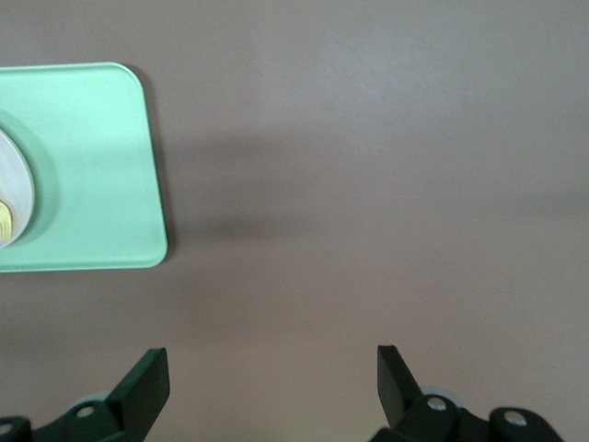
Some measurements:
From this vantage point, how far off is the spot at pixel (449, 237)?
48.5 centimetres
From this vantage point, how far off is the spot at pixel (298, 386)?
56.5 centimetres
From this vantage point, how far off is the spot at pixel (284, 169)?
46.3 centimetres
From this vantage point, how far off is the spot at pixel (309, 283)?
51.1 centimetres
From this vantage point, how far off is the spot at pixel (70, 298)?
52.8 centimetres
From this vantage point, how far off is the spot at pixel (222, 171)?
46.6 centimetres
